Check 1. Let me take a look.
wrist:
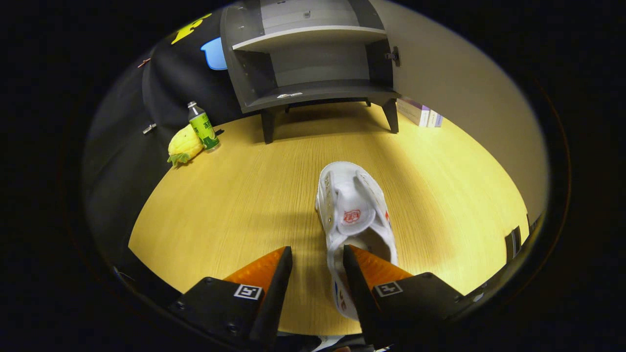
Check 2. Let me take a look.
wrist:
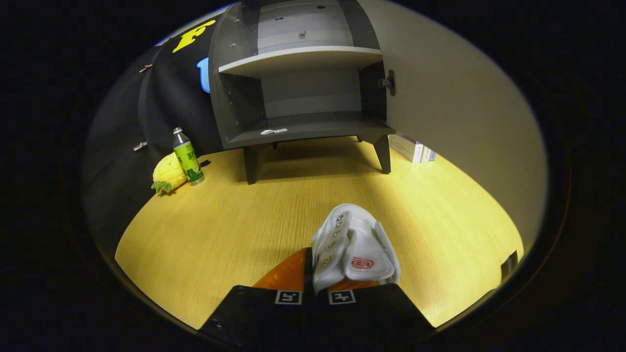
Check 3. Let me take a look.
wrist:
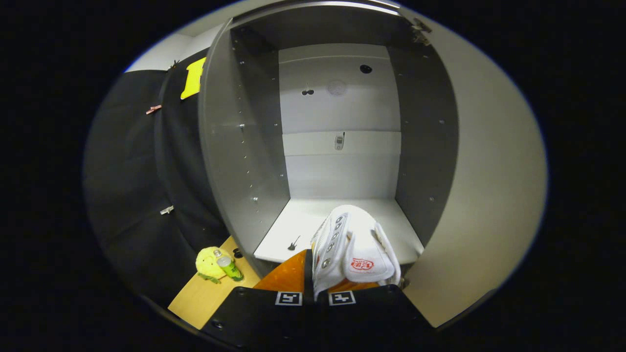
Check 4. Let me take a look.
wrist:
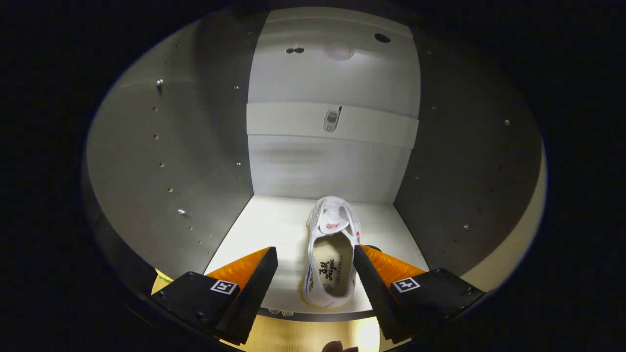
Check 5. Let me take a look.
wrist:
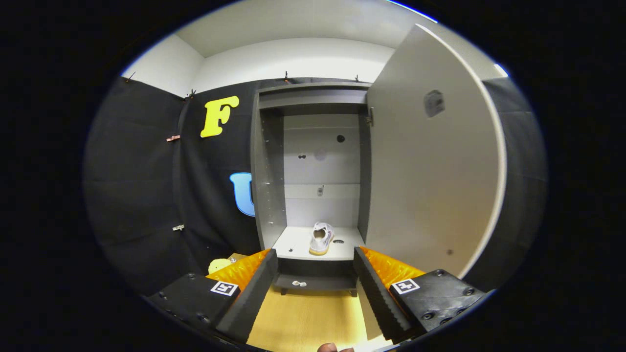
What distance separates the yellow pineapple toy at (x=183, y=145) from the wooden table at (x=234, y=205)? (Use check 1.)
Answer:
379 millimetres
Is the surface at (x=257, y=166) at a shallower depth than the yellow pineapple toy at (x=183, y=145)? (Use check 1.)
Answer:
yep
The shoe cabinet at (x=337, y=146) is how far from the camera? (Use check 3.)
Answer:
445 millimetres
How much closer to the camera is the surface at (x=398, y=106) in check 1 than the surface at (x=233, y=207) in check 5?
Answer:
392 millimetres
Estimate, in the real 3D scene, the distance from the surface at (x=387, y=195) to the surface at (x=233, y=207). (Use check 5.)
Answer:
839 millimetres
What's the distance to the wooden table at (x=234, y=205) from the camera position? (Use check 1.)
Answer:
255 millimetres
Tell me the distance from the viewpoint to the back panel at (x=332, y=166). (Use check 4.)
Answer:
324 millimetres
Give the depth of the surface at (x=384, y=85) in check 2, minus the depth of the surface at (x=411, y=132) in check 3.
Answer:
-95 millimetres
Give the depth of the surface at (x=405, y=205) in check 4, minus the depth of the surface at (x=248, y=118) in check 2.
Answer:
-63 millimetres
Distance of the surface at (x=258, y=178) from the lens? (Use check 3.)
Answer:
322 millimetres
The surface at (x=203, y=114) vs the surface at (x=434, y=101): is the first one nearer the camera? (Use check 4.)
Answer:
yep
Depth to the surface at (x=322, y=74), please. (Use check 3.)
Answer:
364 millimetres
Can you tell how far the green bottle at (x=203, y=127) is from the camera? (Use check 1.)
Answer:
369 millimetres
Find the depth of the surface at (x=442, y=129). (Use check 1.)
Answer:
365 millimetres
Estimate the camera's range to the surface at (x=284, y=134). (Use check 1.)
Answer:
425 millimetres
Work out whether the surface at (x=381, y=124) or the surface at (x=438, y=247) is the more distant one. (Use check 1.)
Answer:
the surface at (x=381, y=124)
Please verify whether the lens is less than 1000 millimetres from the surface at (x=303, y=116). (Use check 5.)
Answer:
yep
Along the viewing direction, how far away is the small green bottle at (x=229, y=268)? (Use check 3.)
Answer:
399 millimetres
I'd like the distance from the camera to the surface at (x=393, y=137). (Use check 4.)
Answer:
287 millimetres
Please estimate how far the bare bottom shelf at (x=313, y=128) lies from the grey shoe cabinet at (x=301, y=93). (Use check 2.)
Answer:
270 millimetres
